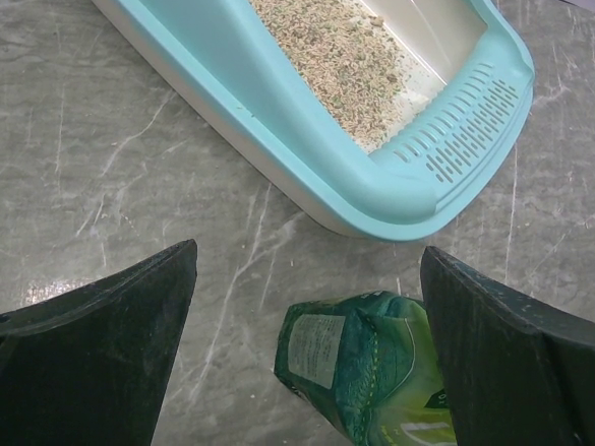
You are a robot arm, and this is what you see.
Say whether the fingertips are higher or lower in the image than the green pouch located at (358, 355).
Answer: The fingertips are higher in the image.
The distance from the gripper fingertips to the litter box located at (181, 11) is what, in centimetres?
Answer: The fingertips are 23.0cm from the litter box located at (181, 11).
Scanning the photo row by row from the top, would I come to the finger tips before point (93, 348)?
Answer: Yes.
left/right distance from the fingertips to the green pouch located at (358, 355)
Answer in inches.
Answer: It's 1.0in to the right.
